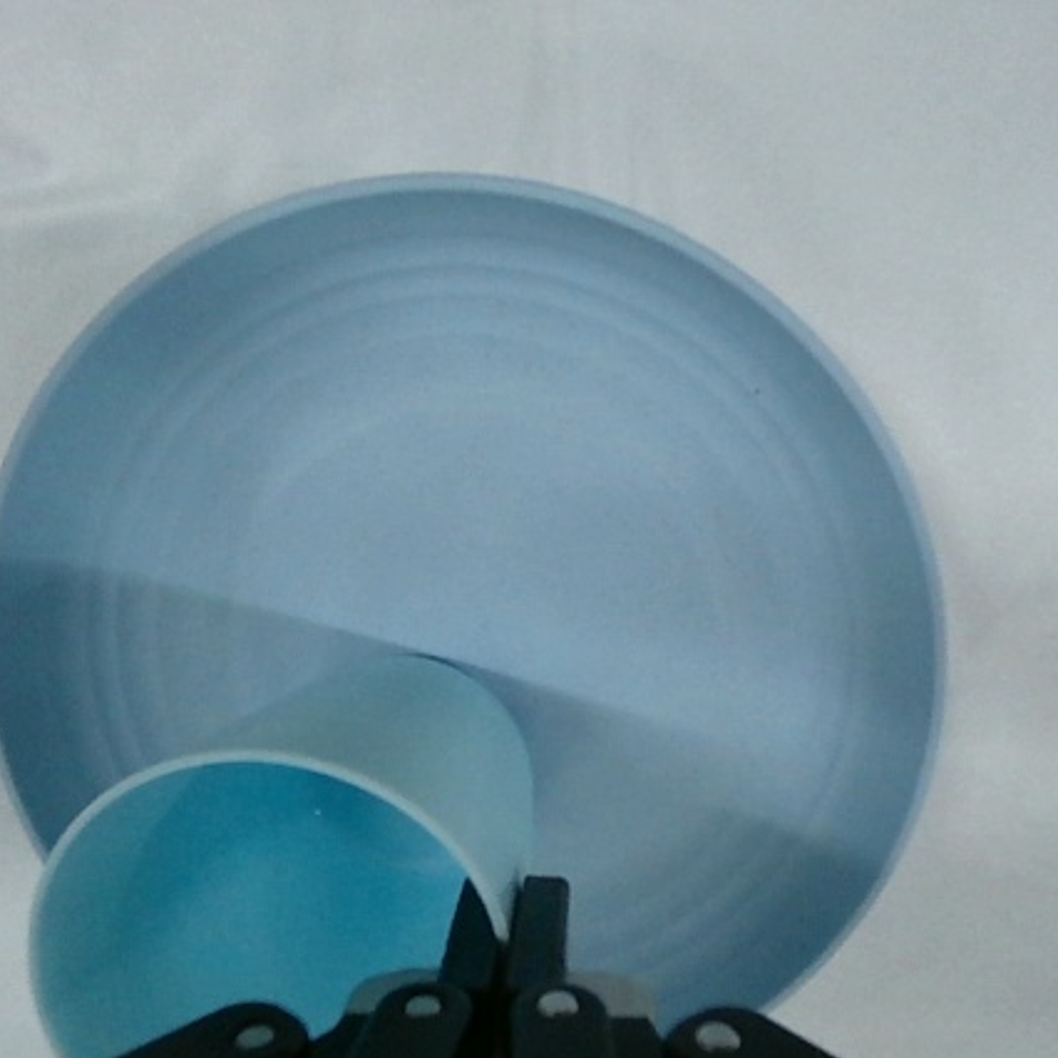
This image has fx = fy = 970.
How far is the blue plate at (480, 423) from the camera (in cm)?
19.9
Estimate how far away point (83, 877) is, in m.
0.14
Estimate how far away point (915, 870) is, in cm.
22.8
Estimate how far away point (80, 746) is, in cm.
21.2
